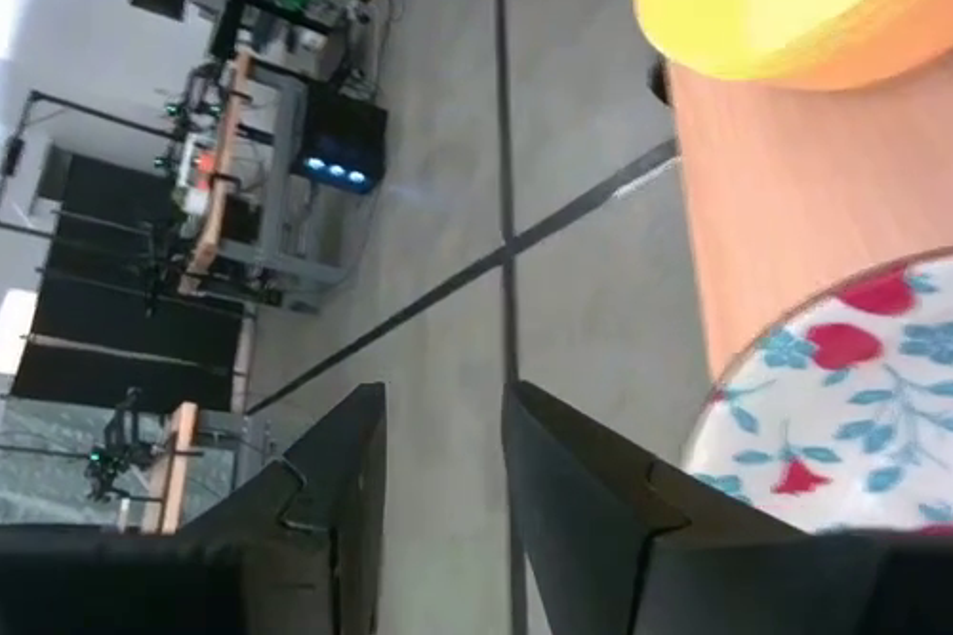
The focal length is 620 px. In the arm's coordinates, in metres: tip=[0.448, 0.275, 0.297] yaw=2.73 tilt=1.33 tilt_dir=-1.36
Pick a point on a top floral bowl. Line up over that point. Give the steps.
Top floral bowl: pixel (843, 439)
Where the gripper would land: (775, 466)
Gap right in the image ~ 0.011 m
Gap up in the image ~ 0.004 m
Image right, in the arm's axes = (cos(yaw), sin(yaw)) = (cos(2.73), sin(2.73)) = (-0.916, 0.400)
Image up, in the arm's axes = (-sin(yaw), cos(yaw)) = (-0.400, -0.916)
Move = gap right * image right + gap up * image up = 0.011 * (-0.916, 0.400) + 0.004 * (-0.400, -0.916) = (-0.012, 0.001) m
New position = tip + move = (0.448, 0.275) + (-0.012, 0.001) = (0.436, 0.276) m
Length of the move = sqrt((-0.012)**2 + 0.001**2) = 0.012 m
Lined up before the move (within 0.02 m)? 0.012 < 0.02, so yes
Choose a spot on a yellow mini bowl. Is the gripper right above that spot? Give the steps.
Yellow mini bowl: pixel (856, 4)
Where the gripper would land: (775, 466)
Gap right in the image ~ 0.050 m
Gap up in the image ~ 0.113 m
Image right, in the arm's axes = (cos(yaw), sin(yaw)) = (cos(2.73), sin(2.73)) = (-0.916, 0.400)
Image up, in the arm's axes = (-sin(yaw), cos(yaw)) = (-0.400, -0.916)
Move = gap right * image right + gap up * image up = 0.050 * (-0.916, 0.400) + 0.113 * (-0.400, -0.916) = (-0.091, -0.084) m
New position = tip + move = (0.448, 0.275) + (-0.091, -0.084) = (0.357, 0.191) m
Length of the move = sqrt((-0.091)**2 + (-0.084)**2) = 0.124 m
Lined up (within 0.02 m)? 0.124 >= 0.02, so no
